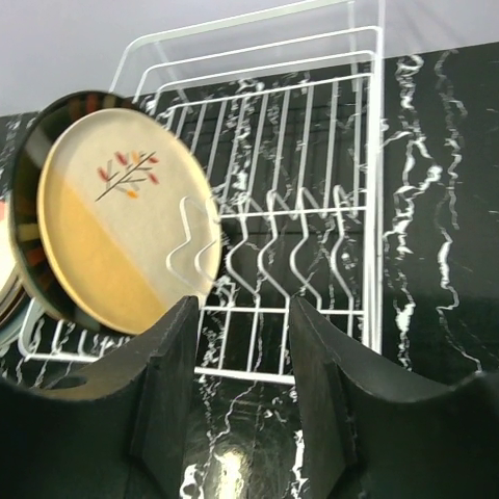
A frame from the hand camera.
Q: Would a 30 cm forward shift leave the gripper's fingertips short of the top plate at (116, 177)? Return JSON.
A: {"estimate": false}
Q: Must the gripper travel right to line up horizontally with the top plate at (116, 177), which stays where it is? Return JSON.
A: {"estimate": false}
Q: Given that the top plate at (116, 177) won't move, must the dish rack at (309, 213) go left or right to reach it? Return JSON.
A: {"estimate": "left"}
